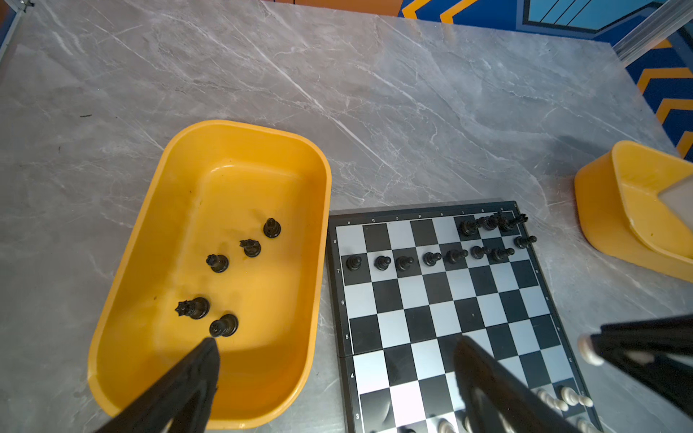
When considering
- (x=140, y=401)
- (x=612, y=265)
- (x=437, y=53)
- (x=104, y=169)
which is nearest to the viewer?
(x=140, y=401)

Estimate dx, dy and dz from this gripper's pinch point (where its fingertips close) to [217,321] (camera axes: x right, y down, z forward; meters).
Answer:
(-0.106, 0.040, 0.122)

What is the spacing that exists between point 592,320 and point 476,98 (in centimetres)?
35.6

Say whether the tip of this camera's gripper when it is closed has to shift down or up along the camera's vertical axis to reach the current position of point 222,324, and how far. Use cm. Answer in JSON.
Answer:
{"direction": "down", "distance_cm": 4.4}

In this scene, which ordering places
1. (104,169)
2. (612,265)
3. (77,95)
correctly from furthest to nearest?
(612,265)
(77,95)
(104,169)

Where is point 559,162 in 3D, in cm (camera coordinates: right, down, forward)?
(38.0, -7.9, 41.6)

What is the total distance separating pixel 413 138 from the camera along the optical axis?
377 millimetres

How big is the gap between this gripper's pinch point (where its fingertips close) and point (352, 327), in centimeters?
17.5

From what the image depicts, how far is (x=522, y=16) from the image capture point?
0.512m

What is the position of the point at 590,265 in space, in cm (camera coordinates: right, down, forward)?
(37.2, 7.3, 35.7)

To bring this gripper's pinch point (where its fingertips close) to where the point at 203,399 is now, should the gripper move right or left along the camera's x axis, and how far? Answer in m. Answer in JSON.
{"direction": "left", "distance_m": 0.045}

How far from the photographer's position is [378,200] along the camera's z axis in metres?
0.331

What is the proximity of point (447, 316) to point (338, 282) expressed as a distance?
0.131 meters

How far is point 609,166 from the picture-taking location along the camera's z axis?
346 millimetres

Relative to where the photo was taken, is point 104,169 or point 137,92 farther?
point 137,92

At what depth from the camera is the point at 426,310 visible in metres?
0.276

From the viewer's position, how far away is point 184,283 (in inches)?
10.03

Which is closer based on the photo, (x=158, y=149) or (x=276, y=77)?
(x=158, y=149)

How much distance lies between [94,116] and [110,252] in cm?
17.0

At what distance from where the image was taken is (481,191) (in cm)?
36.7

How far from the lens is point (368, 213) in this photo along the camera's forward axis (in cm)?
30.5

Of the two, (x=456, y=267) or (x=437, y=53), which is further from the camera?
(x=437, y=53)

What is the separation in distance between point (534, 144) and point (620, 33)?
1.499ft

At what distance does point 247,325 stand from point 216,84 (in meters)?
0.306

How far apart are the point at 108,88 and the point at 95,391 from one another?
0.333 m

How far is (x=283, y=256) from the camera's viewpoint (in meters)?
0.281

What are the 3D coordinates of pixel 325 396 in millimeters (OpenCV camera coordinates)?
(-13, 175, 247)
